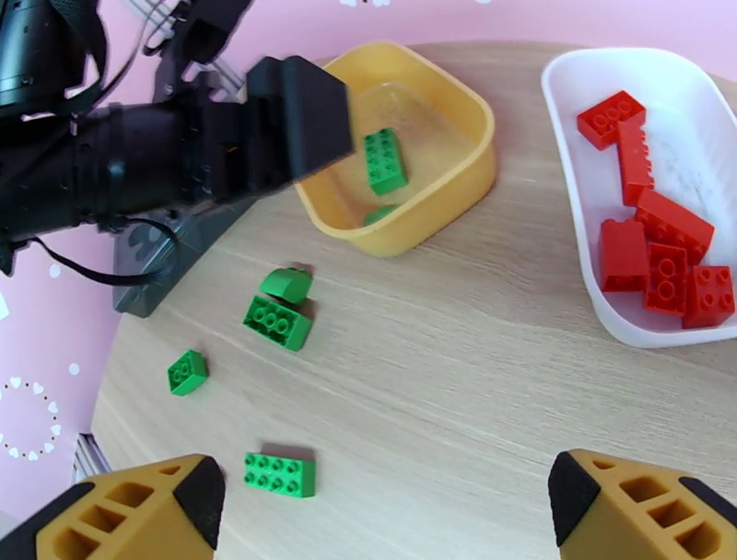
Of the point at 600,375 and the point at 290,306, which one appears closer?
the point at 600,375

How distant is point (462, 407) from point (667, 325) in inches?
6.22

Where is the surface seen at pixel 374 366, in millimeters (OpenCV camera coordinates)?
(-5, 59, 300)

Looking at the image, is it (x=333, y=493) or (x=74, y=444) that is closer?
(x=333, y=493)

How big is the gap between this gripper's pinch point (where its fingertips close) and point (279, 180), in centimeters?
12.3

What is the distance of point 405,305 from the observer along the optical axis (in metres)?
0.307

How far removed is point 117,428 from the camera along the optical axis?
1.437 feet

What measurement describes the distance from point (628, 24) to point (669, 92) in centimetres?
10.4

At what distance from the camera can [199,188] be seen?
0.485 ft

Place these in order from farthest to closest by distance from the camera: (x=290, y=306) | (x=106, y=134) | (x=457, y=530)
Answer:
(x=290, y=306)
(x=457, y=530)
(x=106, y=134)

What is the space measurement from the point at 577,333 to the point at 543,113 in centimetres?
20.9

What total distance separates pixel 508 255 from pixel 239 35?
0.567 m

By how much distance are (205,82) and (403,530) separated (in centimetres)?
30.0

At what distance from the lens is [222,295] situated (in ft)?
1.351

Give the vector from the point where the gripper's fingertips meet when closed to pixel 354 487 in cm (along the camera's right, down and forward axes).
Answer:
(-2.2, 10.2, 18.0)

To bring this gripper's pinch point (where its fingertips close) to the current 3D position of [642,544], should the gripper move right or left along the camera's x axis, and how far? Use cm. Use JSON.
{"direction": "right", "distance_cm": 4.6}

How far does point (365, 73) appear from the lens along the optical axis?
0.397 m

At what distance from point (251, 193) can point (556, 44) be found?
394 millimetres

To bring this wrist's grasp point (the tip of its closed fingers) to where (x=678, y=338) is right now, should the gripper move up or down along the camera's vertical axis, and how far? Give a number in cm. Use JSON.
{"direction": "up", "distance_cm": 2.4}

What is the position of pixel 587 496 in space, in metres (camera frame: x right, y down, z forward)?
(0.048, 0.048, 0.070)

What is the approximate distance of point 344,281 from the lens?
1.120ft

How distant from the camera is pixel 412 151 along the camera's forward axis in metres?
0.357

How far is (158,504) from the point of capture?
0.061m

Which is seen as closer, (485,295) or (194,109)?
(194,109)

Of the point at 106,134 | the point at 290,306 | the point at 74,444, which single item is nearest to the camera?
the point at 106,134

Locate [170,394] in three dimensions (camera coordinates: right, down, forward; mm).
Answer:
(-250, 124, 400)

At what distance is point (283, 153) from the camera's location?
155 millimetres
